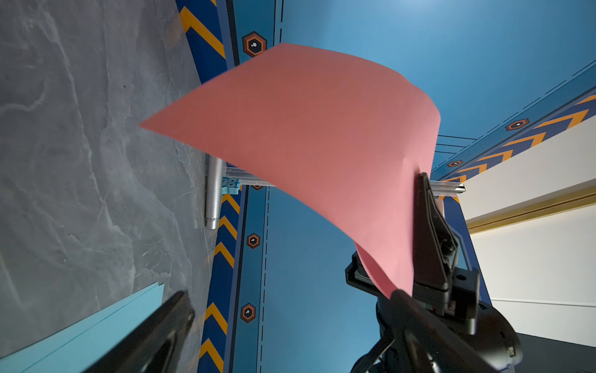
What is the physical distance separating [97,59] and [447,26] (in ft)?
1.551

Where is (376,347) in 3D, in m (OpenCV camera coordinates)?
(0.084, 0.152, 0.205)

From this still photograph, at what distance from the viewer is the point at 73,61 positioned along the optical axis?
152 mm

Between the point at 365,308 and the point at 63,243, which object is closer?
the point at 63,243

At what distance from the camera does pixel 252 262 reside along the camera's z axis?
0.676m

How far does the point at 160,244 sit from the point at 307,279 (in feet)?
1.638

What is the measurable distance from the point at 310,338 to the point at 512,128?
0.791 metres

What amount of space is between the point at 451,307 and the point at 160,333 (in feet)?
0.635

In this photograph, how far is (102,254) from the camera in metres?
0.190

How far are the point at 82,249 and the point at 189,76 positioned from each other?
293mm

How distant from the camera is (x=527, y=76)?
428 mm

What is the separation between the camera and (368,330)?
2.098 feet

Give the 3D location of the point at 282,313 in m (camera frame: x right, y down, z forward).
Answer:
(-0.029, 0.367, 0.631)

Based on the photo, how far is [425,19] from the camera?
1.092ft

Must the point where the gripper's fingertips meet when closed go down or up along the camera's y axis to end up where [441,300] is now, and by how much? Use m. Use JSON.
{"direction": "down", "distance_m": 0.029}

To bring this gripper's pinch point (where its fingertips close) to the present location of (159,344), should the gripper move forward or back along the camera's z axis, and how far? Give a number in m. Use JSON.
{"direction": "back", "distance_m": 0.022}

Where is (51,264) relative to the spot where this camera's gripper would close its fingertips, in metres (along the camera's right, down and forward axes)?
(-0.166, 0.002, 0.049)

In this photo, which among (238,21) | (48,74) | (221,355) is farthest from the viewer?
(221,355)

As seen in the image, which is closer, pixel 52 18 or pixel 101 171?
pixel 52 18

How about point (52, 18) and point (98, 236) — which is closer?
point (52, 18)

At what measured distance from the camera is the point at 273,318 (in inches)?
24.48

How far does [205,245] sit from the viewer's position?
509 millimetres

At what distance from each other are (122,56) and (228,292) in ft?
1.991

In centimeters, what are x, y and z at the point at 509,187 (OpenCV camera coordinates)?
(173.0, 3.5, 165.1)

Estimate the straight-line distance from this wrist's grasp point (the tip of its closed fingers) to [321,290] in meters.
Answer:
0.642

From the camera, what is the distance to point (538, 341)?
146.4cm

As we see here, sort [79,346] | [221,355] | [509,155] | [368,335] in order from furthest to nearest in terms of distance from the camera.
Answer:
[509,155], [368,335], [221,355], [79,346]
